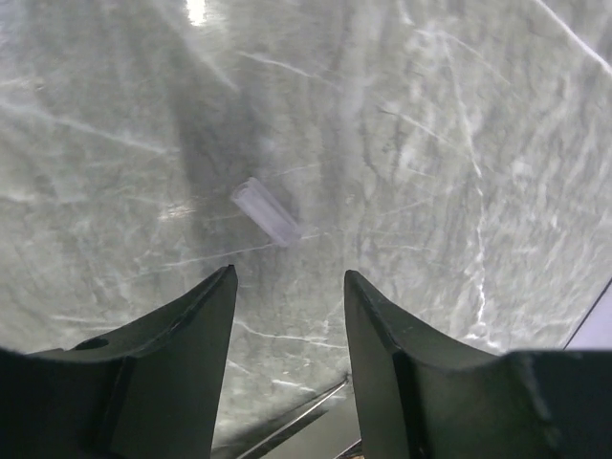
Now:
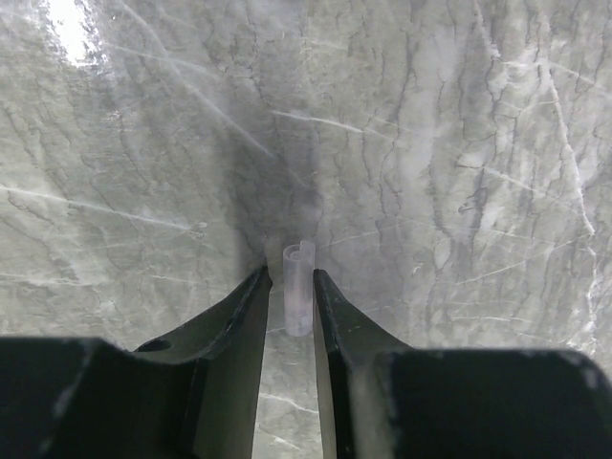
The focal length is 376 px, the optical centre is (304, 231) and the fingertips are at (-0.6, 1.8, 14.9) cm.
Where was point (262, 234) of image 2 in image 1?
[226, 161]
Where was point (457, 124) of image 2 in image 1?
[381, 77]
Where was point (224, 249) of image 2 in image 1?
[193, 173]
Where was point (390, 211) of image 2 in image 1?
[330, 147]
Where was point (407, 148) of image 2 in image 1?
[344, 94]
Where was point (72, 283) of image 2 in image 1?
[51, 200]
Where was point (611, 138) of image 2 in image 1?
[488, 98]
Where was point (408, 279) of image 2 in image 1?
[343, 209]
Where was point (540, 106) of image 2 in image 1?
[441, 68]
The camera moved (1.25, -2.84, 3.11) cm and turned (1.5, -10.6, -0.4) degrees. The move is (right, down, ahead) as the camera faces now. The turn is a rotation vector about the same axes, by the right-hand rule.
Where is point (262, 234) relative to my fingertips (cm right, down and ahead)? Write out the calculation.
Match in image 1: (226, 161)
Lens distortion: small
Without the rotation = (226, 161) rotated by (-1.5, 10.6, 0.4) degrees = (297, 172)
Parallax in y = 172 − 234 = -62 px
Pixels from centre = 172 − 231 = -59 px
Depth = (focal length × move down − pixels from centre × move ahead) ÷ parallax = (376 × (-2.84) − (-59) × 3.11) ÷ (-62) = (-1067.84 − (-183.49)) ÷ (-62) = -884.35 ÷ (-62) = 14.3 cm
Right of the camera = (x − centre x) × depth ÷ focal length = (262 − 304) × 14.3 ÷ 376 = -1.6 cm
Down from the camera = (y − centre y) × depth ÷ focal length = (234 − 231) × 14.3 ÷ 376 = 0.1 cm
Offset = (right, down, depth) − fingertips = (-1.6, 0.1, 14.3) − (-0.6, 1.8, 14.9) = (-1.0, -1.7, -0.6) cm
Would the fingertips close on that exact spot? maybe
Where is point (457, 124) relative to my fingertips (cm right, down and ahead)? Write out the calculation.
Match in image 1: (381, 77)
Lens distortion: small
Without the rotation = (381, 77) rotated by (-1.5, 10.6, 0.4) degrees = (457, 81)
Parallax in y = 81 − 124 = -43 px
Pixels from centre = 81 − 231 = -150 px
Depth = (focal length × move down − pixels from centre × move ahead) ÷ parallax = (376 × (-2.84) − (-150) × 3.11) ÷ (-43) = (-1067.84 − (-466.5)) ÷ (-43) = -601.34 ÷ (-43) = 14.0 cm
Right of the camera = (x − centre x) × depth ÷ focal length = (457 − 304) × 14.0 ÷ 376 = 5.7 cm
Down from the camera = (y − centre y) × depth ÷ focal length = (124 − 231) × 14.0 ÷ 376 = -4.0 cm
Offset = (right, down, depth) − fingertips = (5.7, -4.0, 14.0) − (-0.6, 1.8, 14.9) = (6.3, -5.8, -0.9) cm
Would the fingertips close on that exact spot? no
